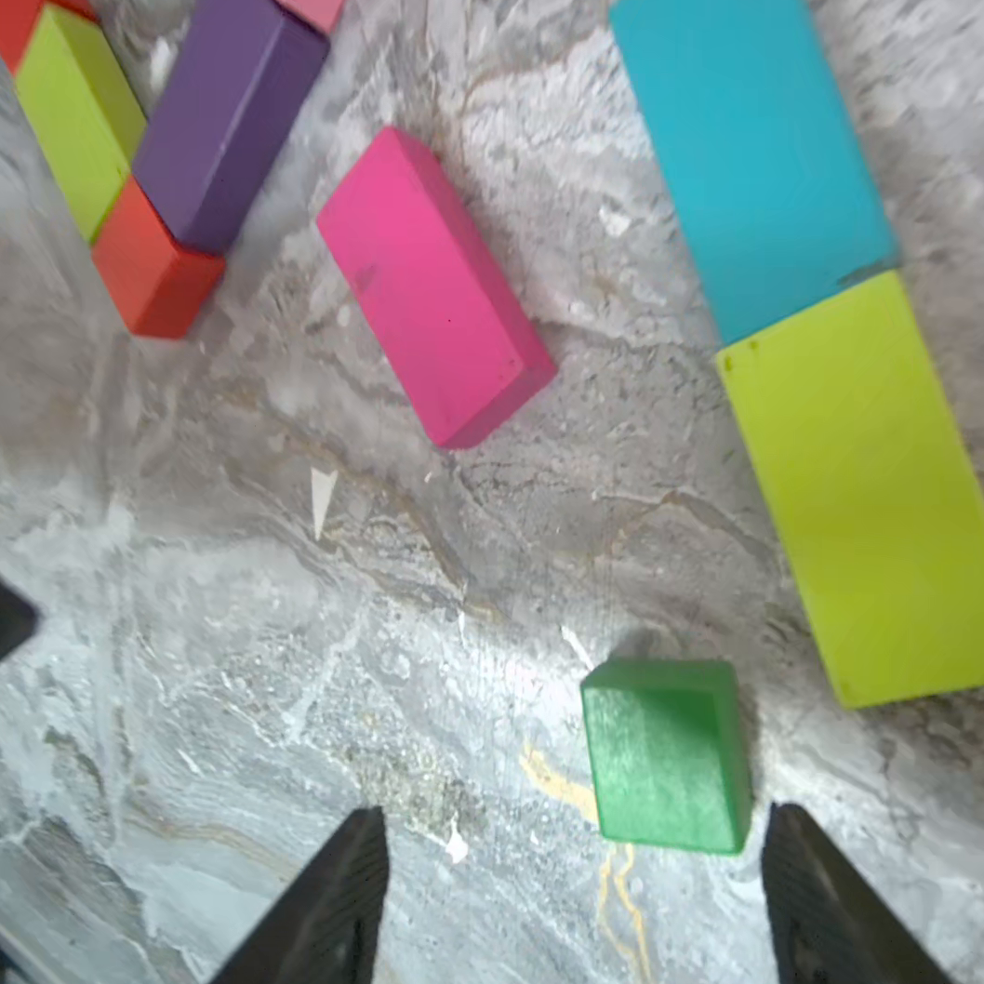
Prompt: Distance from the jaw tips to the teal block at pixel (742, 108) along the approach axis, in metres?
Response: 0.06 metres.

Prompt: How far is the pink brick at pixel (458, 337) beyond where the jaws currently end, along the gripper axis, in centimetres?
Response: 7 centimetres.

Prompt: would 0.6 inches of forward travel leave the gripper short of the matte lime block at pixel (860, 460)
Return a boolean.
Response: True

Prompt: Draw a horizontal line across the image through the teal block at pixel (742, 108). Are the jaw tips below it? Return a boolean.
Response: True.

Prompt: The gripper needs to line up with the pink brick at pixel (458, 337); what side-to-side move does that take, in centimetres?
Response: 3 centimetres left.

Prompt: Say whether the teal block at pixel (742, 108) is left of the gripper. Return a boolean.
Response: False

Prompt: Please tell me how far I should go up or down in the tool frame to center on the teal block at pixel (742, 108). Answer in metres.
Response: 0.09 metres up.

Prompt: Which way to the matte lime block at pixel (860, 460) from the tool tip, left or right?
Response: Right.

